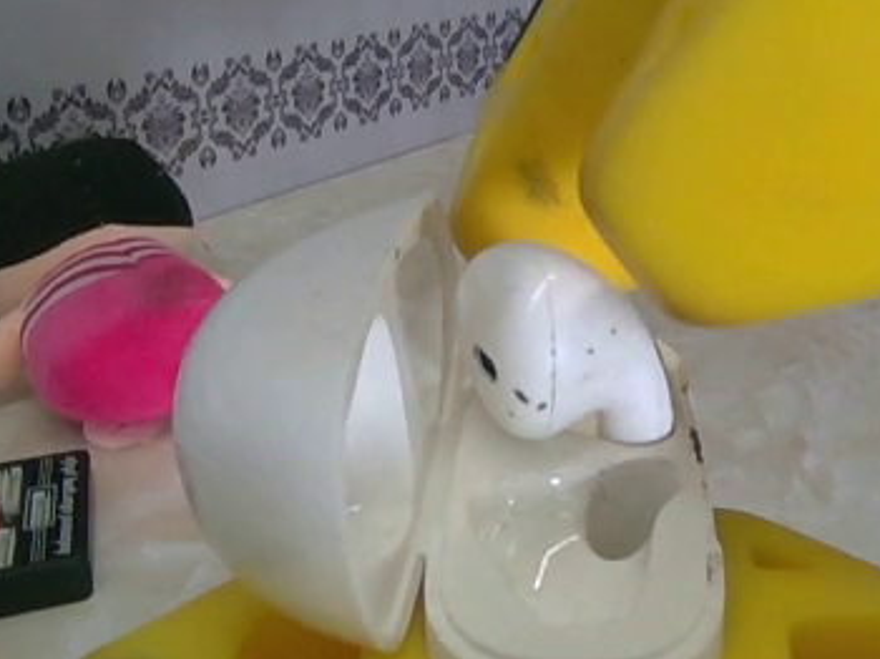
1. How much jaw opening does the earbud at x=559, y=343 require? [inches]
0.6 inches
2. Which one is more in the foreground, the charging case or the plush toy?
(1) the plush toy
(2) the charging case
(2) the charging case
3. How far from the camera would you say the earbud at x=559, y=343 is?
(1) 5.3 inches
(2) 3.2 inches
(2) 3.2 inches
